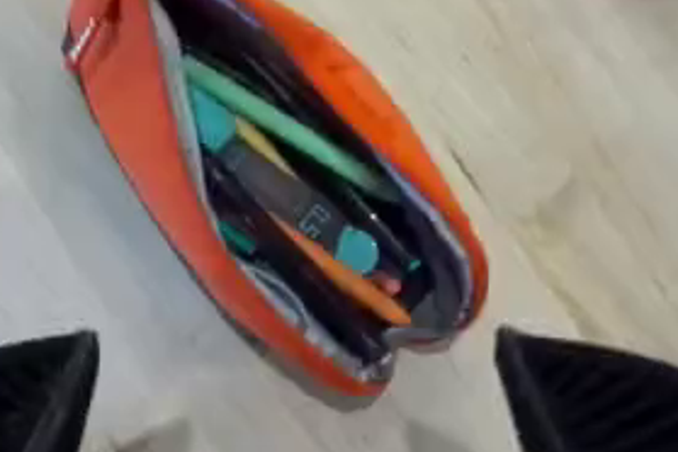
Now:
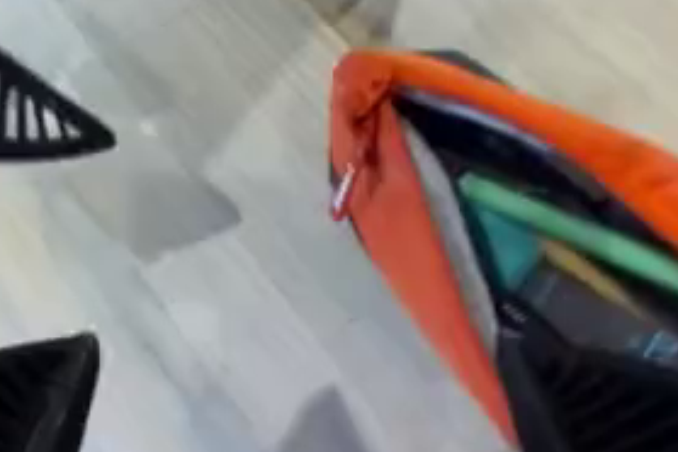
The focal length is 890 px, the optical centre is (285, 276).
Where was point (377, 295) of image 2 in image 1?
[90, 158]
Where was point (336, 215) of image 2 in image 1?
[69, 69]
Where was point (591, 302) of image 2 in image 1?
[269, 174]
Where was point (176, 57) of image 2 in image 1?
out of view
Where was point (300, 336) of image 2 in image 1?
[12, 184]
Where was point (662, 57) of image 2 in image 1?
[346, 6]
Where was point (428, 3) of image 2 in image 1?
out of view
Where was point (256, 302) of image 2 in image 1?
out of view
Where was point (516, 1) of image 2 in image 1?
out of view
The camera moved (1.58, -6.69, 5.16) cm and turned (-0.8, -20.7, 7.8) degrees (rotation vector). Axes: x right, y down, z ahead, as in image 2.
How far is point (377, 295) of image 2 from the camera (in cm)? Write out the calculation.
Same point in image 1: (90, 158)
Lens distortion: small
Corrected for the turn = (90, 158) rotated by (0.8, 20.7, -7.8) degrees = (400, 153)
Shift in y = 153 - 295 = -142 px
Pixels from centre = 153 - 276 = -123 px
Depth = (focal length * move down - pixels from centre * move ahead) / shift = (890 * (-6.69) - (-123) * 5.16) / (-142) = (-5954.1 - (-634.68)) / (-142) = -5319.42 / (-142) = 37.5 cm
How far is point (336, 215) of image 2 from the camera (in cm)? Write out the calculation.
Same point in image 1: (69, 69)
Lens distortion: small
Corrected for the turn = (69, 69) rotated by (0.8, 20.7, -7.8) degrees = (368, 70)
Shift in y = 70 - 215 = -145 px
Pixels from centre = 70 - 276 = -206 px
Depth = (focal length * move down - pixels from centre * move ahead) / shift = (890 * (-6.69) - (-206) * 5.16) / (-145) = (-5954.1 - (-1062.96)) / (-145) = -4891.14 / (-145) = 33.7 cm
